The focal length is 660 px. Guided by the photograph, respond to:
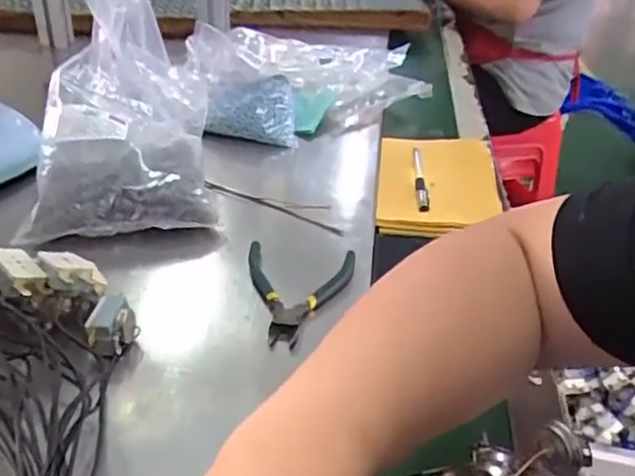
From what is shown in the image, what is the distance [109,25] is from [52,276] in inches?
13.84

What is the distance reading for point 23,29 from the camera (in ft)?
3.437

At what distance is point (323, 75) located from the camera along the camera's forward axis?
0.919 meters

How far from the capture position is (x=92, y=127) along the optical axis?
2.007ft

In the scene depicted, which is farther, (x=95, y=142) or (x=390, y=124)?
(x=390, y=124)

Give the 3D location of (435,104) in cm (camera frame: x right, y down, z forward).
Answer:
(17.2, -19.5, 95.8)

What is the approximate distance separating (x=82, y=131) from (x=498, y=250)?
412mm

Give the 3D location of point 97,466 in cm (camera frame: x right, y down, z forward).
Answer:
(-14.4, 14.9, 42.7)

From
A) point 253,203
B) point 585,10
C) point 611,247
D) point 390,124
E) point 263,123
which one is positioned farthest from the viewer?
point 585,10

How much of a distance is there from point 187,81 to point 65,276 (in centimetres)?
31.1

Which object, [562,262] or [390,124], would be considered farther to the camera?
[390,124]

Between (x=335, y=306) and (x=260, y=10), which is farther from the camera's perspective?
(x=260, y=10)

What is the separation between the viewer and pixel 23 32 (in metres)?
1.051

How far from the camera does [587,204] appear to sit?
1.099 ft

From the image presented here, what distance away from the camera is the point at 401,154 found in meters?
0.833

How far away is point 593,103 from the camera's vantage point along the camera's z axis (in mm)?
2394

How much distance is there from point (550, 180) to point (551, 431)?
1.723 m

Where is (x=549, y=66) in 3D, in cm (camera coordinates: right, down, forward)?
(55.5, -41.1, 157.8)

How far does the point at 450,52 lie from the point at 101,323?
911 mm

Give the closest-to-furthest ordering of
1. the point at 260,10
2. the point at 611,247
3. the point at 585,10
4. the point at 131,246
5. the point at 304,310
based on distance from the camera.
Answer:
the point at 611,247 → the point at 304,310 → the point at 131,246 → the point at 260,10 → the point at 585,10

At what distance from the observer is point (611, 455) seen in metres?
1.020

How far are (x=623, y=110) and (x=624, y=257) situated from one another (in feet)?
8.336

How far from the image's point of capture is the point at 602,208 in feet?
1.080
